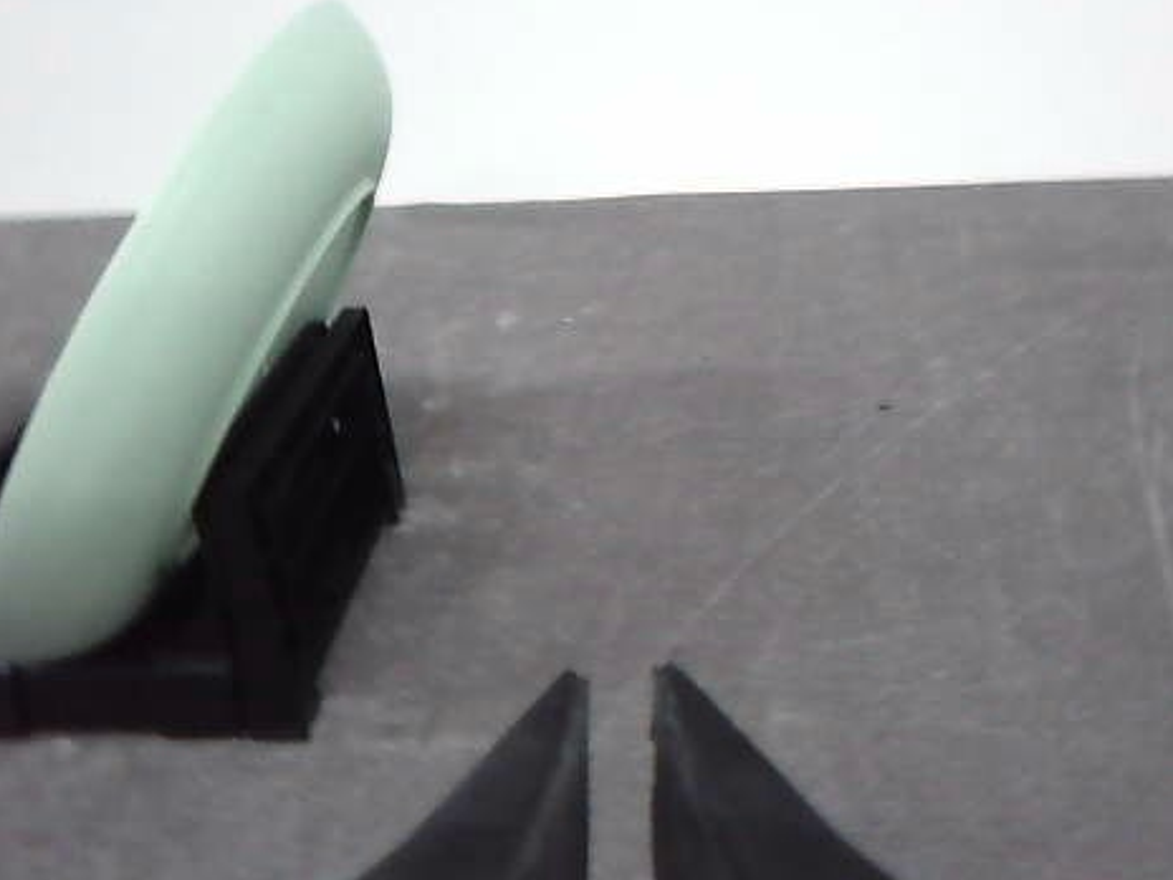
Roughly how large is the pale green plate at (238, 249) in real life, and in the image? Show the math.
Actual size ≈ 17.8 cm
Opposite edges: (1, 659), (367, 35)
Apparent size = √((367 - 1)² + (659 - 35)²) = 723 px
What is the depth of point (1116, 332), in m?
0.500
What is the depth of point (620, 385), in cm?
48.9
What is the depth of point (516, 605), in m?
0.360
